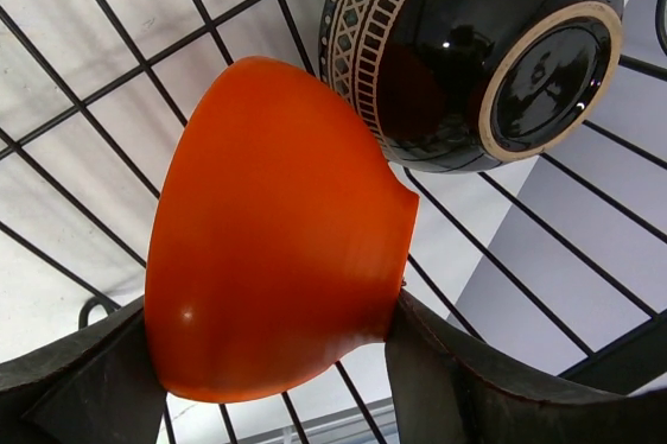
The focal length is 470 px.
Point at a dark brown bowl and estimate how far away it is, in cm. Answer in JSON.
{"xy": [470, 59], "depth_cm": 13.7}
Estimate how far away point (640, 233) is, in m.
0.30
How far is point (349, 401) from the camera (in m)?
0.45
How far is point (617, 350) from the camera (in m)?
0.16
